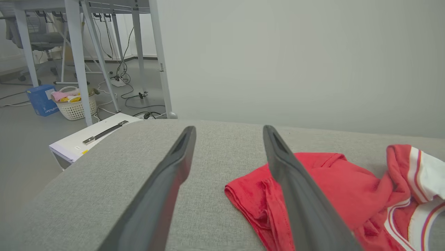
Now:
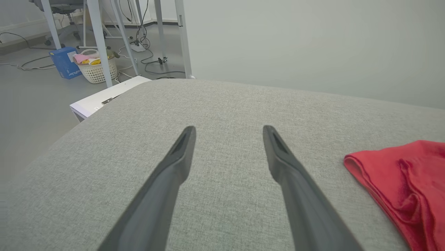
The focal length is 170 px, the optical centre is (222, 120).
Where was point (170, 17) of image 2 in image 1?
[150, 53]
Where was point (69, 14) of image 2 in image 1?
[47, 50]
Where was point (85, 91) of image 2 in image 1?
[63, 128]
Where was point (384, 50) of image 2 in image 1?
[327, 89]
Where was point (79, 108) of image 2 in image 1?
[59, 148]
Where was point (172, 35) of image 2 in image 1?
[152, 70]
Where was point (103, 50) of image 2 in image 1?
[84, 87]
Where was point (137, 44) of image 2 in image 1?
[118, 79]
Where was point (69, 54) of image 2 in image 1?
[46, 92]
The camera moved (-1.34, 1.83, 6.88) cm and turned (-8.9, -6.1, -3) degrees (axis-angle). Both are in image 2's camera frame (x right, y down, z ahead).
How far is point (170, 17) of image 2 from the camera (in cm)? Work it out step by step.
Same point in image 1: (150, 53)
Lens distortion: small
Corrected for the turn = (150, 53) rotated by (8.9, 6.1, 3) degrees = (170, 20)
Parallax in y = 20 - 17 = 3 px, too small to triangulate
Depth ≈ 259.9 cm
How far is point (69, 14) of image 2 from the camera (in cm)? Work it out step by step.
Same point in image 1: (47, 50)
Lens distortion: too large to triangulate
Depth ≈ 182.9 cm
